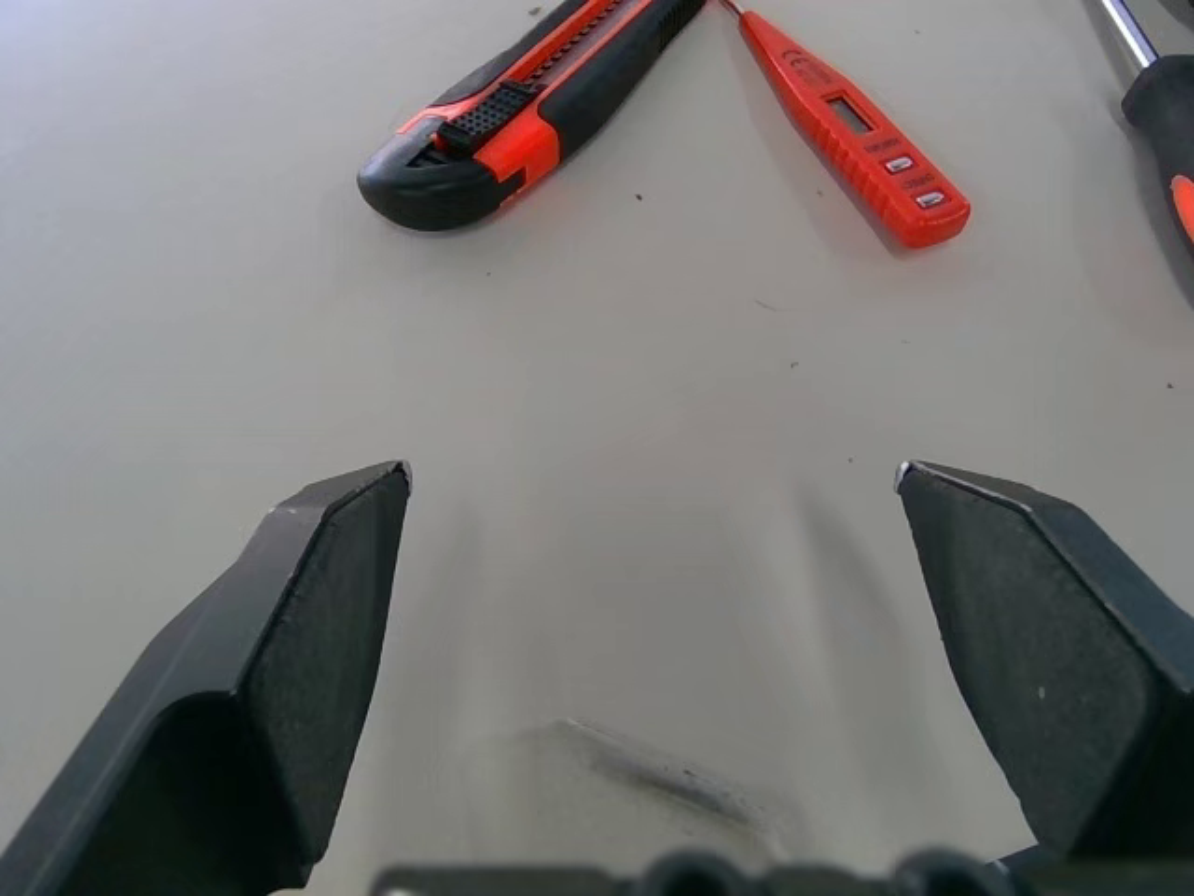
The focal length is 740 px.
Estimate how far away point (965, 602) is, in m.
0.086
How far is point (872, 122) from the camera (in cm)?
18.5
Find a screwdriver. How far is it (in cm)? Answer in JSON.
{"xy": [898, 182], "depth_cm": 17.5}
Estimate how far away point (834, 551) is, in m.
0.139
